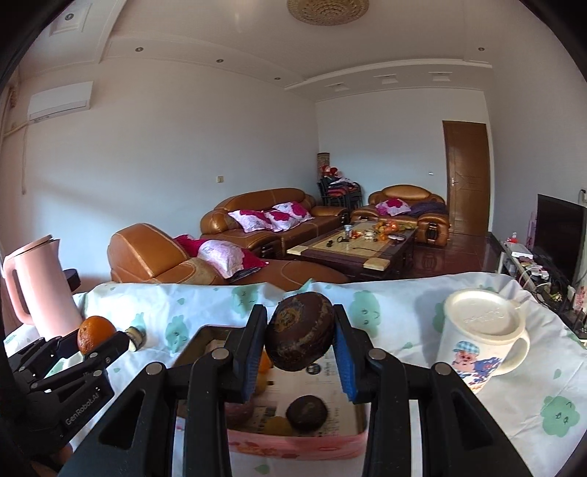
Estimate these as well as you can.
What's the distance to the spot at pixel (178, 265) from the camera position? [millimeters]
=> Roughly 1132 millimeters from the viewpoint.
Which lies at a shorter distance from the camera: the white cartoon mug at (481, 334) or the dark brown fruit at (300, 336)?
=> The nearer one is the dark brown fruit.
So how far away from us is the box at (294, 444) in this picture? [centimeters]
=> About 12.6 centimeters from the camera.
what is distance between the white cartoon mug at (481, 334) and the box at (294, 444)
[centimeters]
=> Approximately 18.0 centimeters.
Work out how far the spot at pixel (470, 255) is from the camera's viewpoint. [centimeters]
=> About 253.4 centimeters from the camera.
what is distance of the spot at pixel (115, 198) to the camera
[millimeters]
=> Approximately 1720 millimeters.
